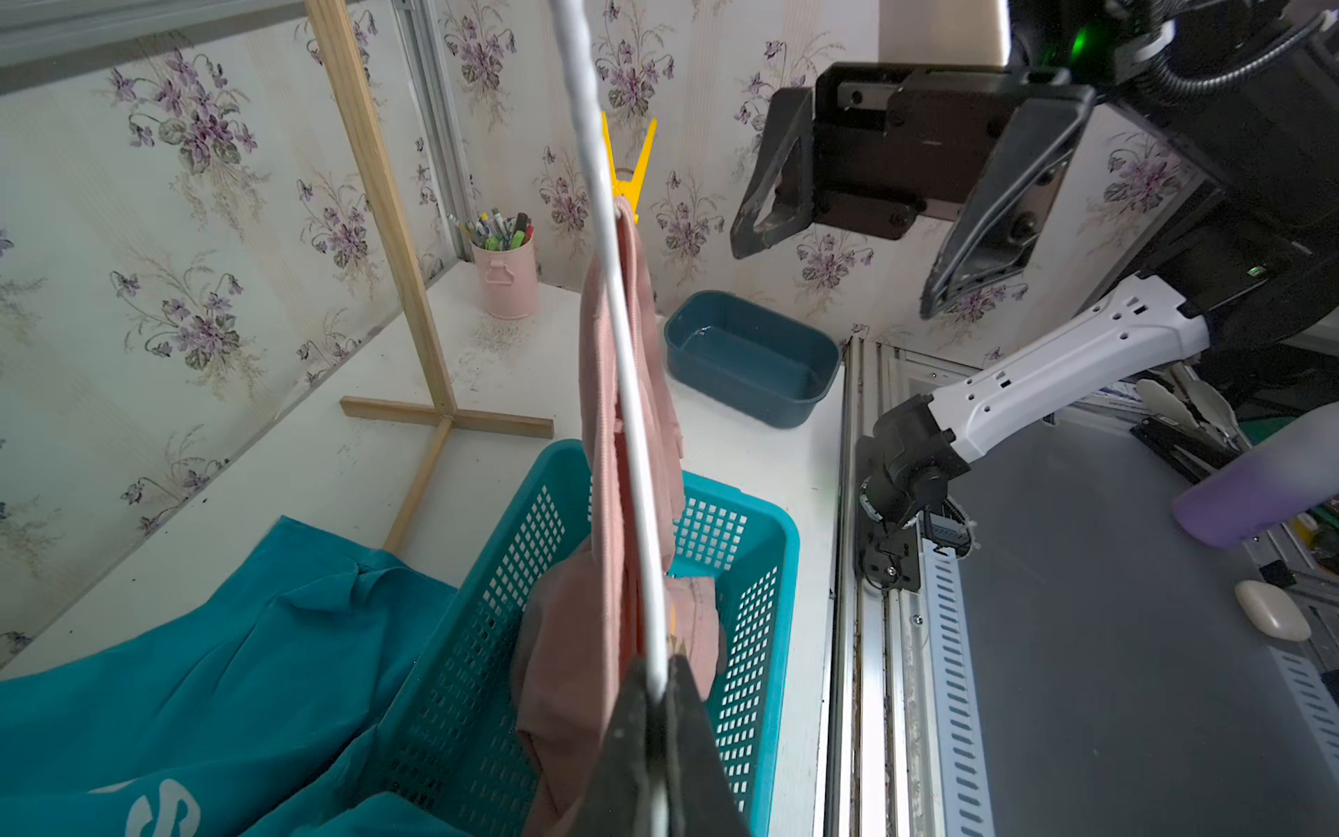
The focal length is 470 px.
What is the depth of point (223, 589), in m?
0.458
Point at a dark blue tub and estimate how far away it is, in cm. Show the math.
Position in the image: (755, 358)
Endpoints: (669, 318), (826, 393)
Size in pixels = √((826 - 669)² + (393 - 318)²) = 174 px
Actual size ≈ 25.7 cm
Distance from the camera = focal length · actual size / size in pixels = 470 · 25.7 / 174 = 69.4 cm
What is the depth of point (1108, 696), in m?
0.468
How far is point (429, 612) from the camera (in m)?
0.459
